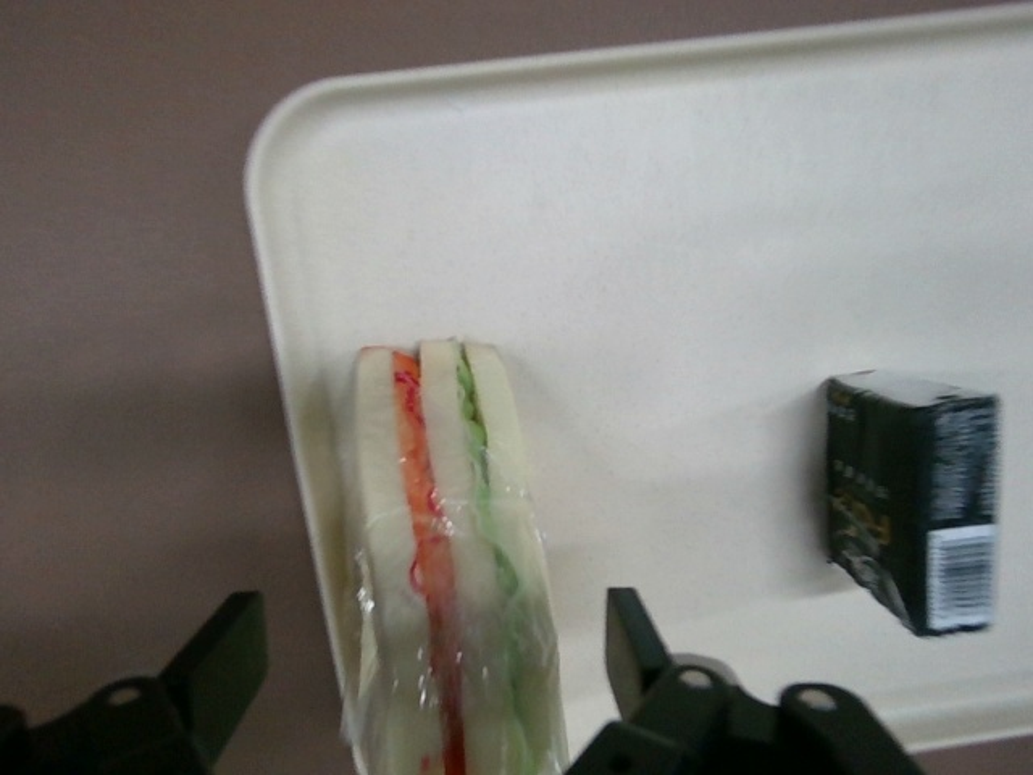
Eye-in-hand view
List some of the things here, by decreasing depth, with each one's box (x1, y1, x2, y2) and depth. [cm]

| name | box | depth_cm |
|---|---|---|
| white tray | [247, 6, 1033, 751] | 21.5 |
| small black box | [826, 371, 999, 635] | 18.2 |
| wrapped sandwich | [344, 341, 567, 775] | 15.0 |

